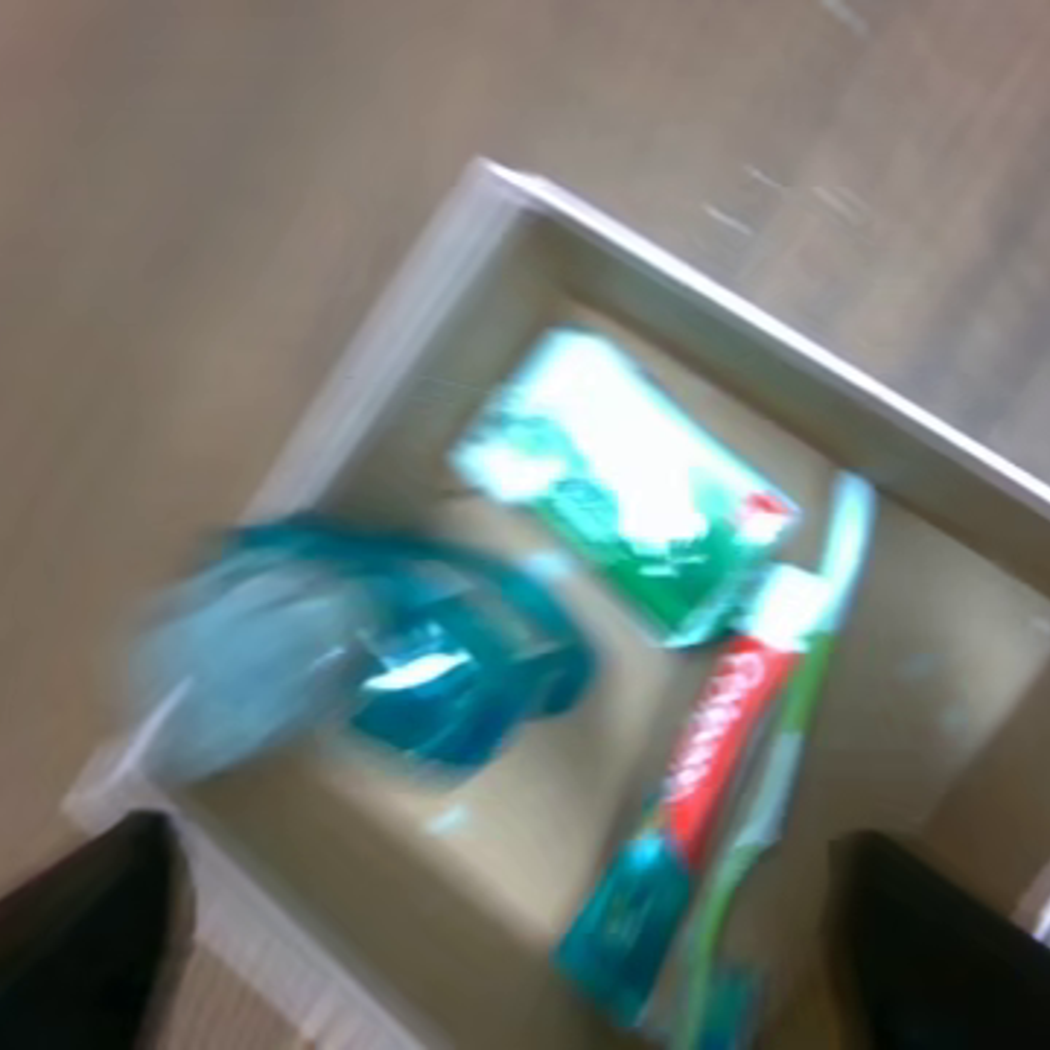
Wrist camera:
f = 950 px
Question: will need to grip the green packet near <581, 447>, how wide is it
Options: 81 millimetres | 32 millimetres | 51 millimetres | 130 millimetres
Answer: 51 millimetres

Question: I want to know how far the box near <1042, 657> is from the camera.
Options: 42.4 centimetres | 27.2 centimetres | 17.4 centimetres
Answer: 27.2 centimetres

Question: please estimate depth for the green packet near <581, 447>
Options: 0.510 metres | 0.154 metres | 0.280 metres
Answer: 0.280 metres

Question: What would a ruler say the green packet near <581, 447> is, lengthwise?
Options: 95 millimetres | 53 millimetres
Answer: 95 millimetres

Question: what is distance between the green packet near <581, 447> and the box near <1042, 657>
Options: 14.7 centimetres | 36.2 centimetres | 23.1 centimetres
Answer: 14.7 centimetres

